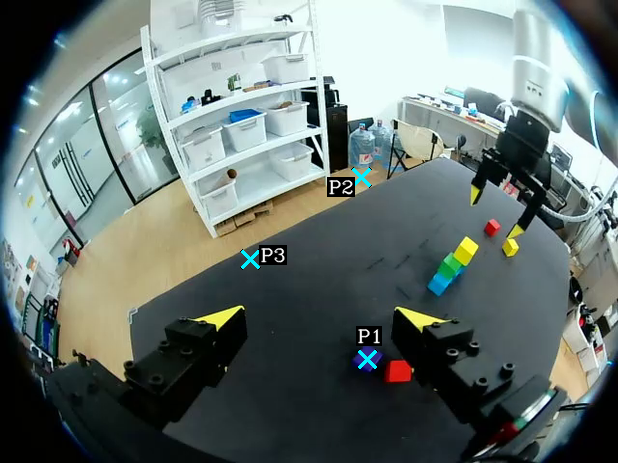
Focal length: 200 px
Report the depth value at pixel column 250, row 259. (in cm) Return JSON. {"result_cm": 39.2}
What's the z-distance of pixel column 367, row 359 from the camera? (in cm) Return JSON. {"result_cm": 22.5}
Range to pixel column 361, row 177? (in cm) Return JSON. {"result_cm": 192.2}
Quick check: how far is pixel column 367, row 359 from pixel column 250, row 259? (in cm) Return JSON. {"result_cm": 28.4}
